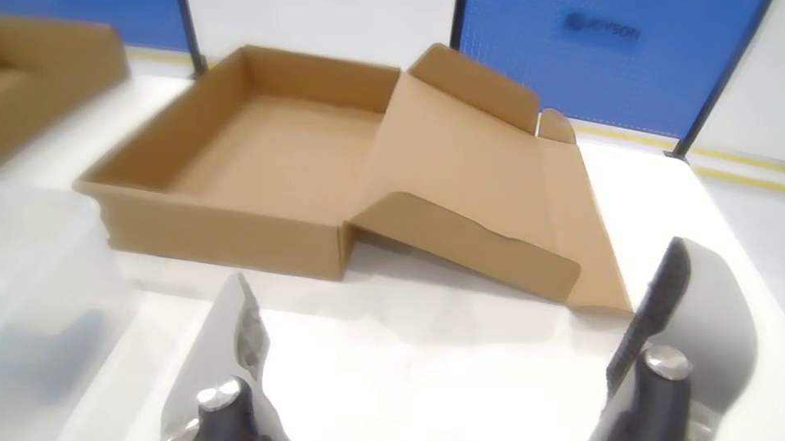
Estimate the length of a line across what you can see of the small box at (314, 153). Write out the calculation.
True size ≈ 48.9 cm
Opposite edges: (140, 132), (589, 186)
Apparent size = √((589 − 140)² + (186 − 132)²) = 452 px
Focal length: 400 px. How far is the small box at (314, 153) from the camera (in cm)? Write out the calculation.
Distance from the camera = focal length × true size ÷ apparent size = 400 × 48.9 ÷ 452 = 43.3 cm
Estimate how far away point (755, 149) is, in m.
2.484
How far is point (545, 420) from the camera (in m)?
0.283
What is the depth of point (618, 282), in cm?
38.7
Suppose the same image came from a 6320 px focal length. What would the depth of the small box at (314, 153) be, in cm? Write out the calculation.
Distance from the camera = focal length × true size ÷ apparent size = 6320 × 48.9 ÷ 452 = 683.7 cm
